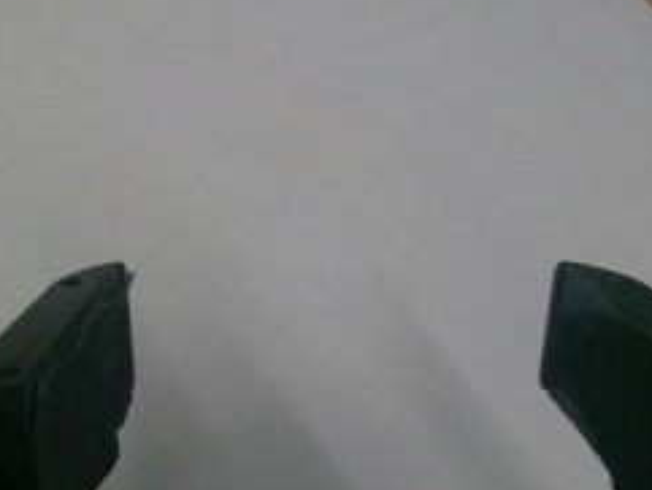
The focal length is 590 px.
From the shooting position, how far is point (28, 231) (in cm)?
12.8

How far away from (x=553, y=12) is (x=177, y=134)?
9.39 inches

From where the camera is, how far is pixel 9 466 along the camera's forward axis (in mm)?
60

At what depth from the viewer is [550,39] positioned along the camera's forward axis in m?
0.296

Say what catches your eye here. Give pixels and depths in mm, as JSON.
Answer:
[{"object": "bare white table", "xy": [255, 98], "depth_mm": 184}]

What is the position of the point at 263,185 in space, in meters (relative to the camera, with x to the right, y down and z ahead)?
(-0.018, -0.017, 0.165)

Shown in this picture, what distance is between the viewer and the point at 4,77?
5.91 inches

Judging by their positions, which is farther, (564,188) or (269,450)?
(564,188)

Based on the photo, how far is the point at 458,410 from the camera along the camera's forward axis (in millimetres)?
147

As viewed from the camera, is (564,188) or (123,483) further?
(564,188)

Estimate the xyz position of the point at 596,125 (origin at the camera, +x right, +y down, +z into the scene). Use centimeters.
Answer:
(11.6, -5.1, 26.2)

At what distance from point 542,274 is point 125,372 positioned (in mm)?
142

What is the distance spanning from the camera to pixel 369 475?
0.128m

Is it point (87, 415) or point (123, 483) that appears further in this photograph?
point (123, 483)

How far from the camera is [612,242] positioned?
0.215 meters

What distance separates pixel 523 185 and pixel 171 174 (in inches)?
4.94

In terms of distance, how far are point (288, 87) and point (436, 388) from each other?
107mm

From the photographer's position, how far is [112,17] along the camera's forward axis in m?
0.180
